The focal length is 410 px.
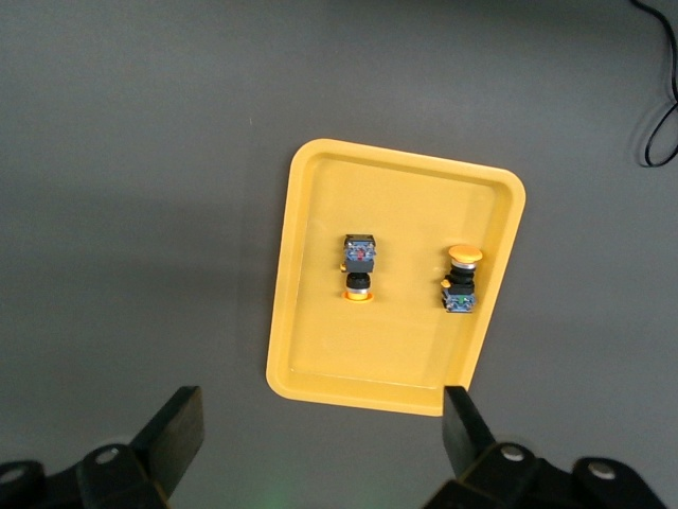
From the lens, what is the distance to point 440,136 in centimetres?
46.2

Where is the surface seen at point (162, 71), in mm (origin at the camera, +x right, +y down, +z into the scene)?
(-193, -198, 437)

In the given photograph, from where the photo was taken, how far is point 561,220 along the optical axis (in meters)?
0.496

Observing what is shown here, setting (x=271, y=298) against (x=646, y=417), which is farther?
(x=646, y=417)

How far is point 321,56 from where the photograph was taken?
435 millimetres

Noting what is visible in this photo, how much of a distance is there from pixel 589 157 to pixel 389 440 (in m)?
0.460

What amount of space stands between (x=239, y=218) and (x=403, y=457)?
16.61 inches

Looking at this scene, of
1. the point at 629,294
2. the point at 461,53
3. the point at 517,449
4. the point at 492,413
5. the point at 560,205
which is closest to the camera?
the point at 517,449

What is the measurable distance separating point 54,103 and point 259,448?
1.679ft

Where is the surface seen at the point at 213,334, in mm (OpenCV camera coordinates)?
(-169, 103, 537)

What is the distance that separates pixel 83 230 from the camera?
49.1cm

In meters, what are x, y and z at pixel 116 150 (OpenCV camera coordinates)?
(-0.257, -0.120, 0.462)

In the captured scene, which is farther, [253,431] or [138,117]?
[253,431]

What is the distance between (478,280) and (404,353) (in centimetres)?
13.9

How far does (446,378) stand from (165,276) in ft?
1.291

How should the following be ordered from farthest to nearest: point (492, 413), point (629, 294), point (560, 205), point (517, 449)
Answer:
1. point (492, 413)
2. point (629, 294)
3. point (560, 205)
4. point (517, 449)

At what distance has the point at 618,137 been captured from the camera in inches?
18.32

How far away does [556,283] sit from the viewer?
20.56 inches

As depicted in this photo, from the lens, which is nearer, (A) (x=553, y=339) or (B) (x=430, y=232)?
(B) (x=430, y=232)

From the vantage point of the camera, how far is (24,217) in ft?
1.588

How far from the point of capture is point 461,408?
0.131 meters

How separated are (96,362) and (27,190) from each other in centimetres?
23.5

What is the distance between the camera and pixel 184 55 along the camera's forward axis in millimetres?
432
